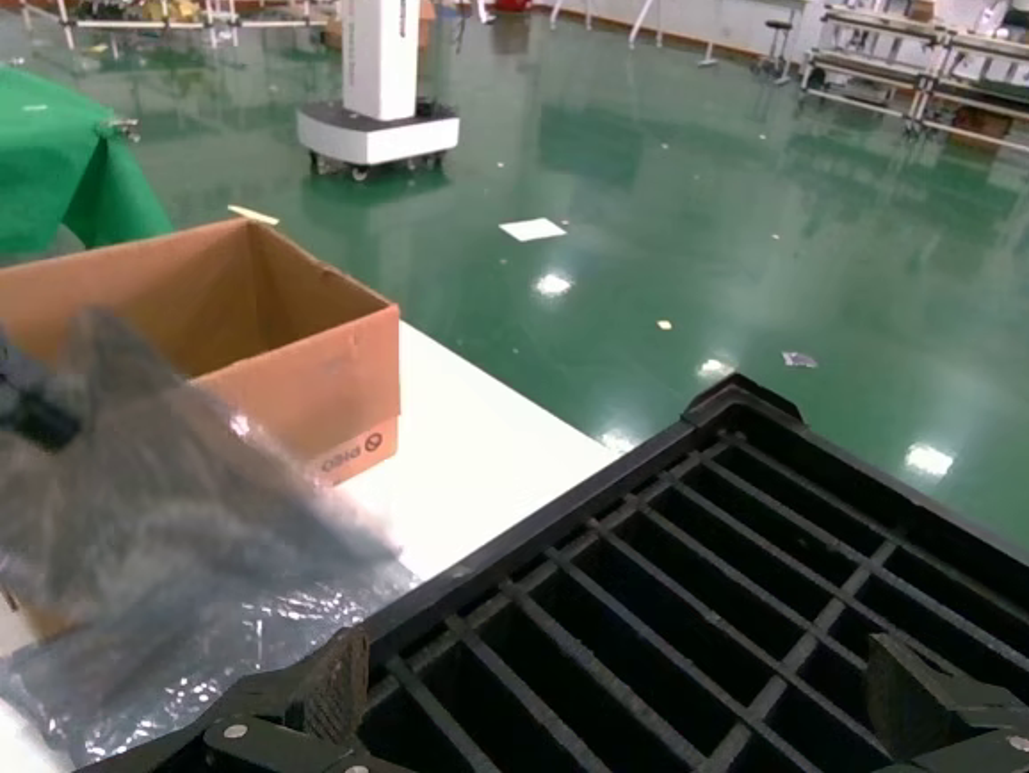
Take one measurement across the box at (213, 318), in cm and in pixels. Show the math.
Physical span: about 30.9 cm
Edge pixels: (70, 257), (397, 396)
Span in pixels = sqrt((397 - 70)^2 + (396 - 257)^2) = 355 px
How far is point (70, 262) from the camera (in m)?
0.603
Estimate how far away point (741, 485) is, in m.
0.519
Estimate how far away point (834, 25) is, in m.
5.982
